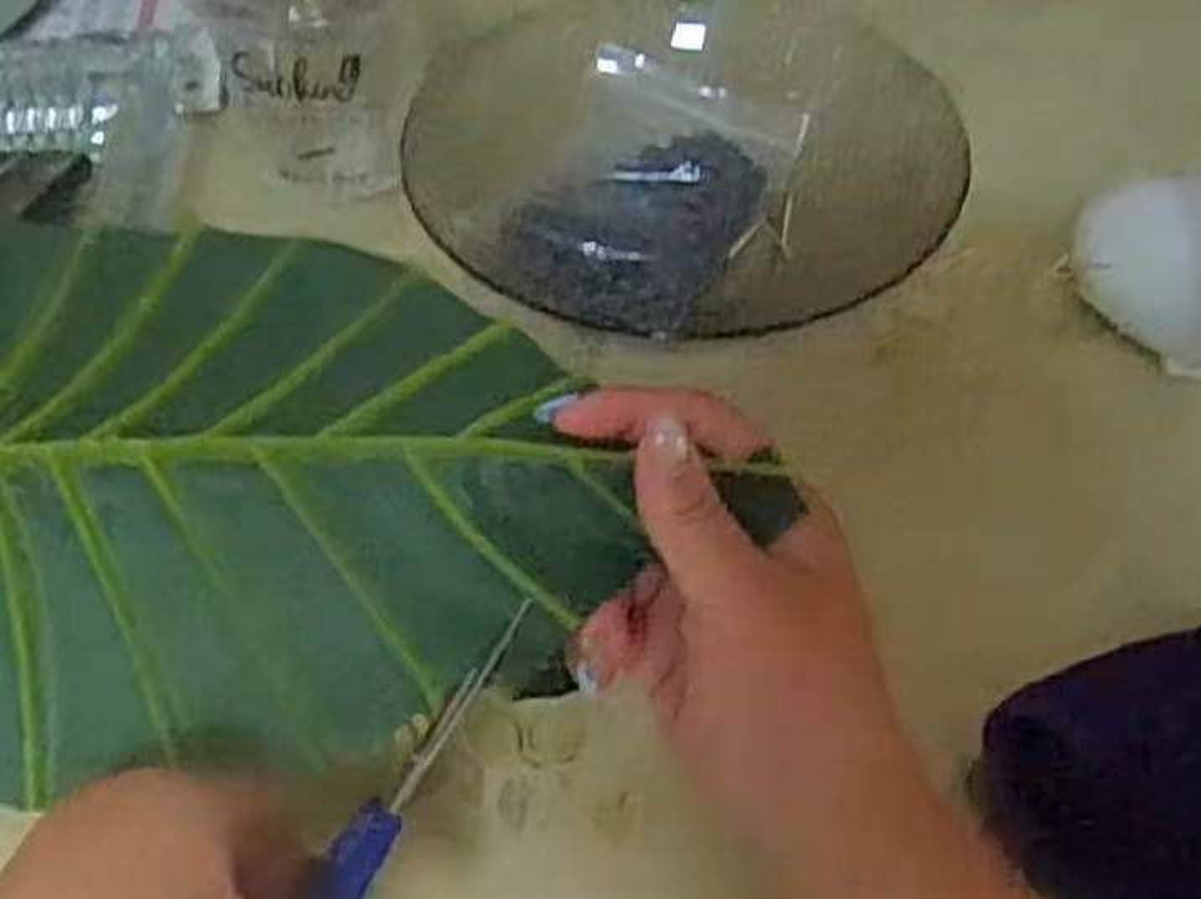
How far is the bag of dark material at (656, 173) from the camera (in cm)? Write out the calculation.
Opposite edges: (689, 76), (598, 327)
True size ≈ 10.9 cm
Size in the image = √((689 - 598)² + (327 - 76)²) = 267 px
Focal length ≈ 1210 px
Depth = focal length × true size / size in the image = 1210 × 10.9 / 267 = 49.4 cm
